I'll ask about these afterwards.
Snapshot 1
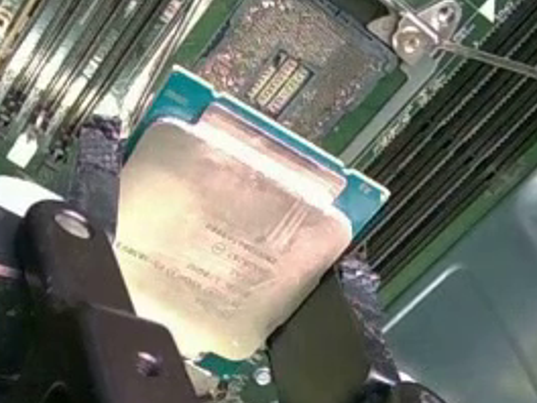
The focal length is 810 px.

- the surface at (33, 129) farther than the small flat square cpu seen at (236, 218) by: 11.6 cm
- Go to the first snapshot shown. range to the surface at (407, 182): 29.0 cm
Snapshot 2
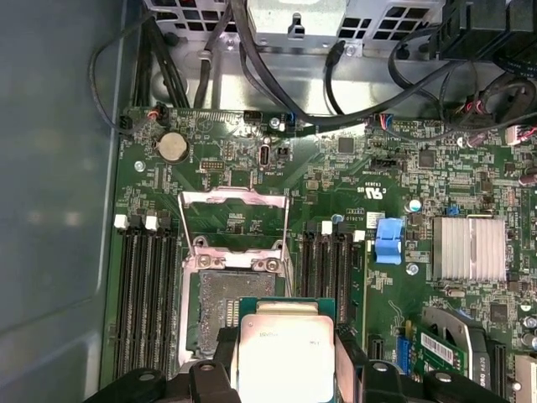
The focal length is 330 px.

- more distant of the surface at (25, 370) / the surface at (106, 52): the surface at (106, 52)
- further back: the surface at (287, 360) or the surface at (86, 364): the surface at (86, 364)
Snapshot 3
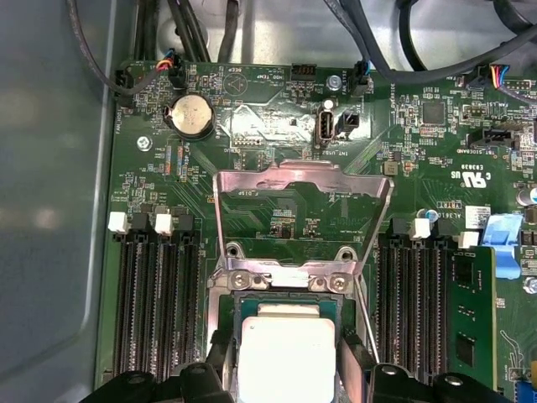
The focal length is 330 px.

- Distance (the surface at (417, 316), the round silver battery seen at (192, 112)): 14.6 cm
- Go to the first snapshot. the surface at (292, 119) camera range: 27.4 cm
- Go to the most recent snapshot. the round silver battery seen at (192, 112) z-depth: 16.3 cm
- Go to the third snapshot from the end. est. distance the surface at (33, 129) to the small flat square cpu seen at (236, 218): 13.8 cm
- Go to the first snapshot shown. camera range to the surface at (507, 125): 28.3 cm
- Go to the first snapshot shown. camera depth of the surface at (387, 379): 12.8 cm
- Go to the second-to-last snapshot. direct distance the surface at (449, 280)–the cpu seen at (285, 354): 14.7 cm
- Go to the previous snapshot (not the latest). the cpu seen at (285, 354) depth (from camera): 14.4 cm
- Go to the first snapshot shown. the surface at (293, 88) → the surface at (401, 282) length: 8.8 cm
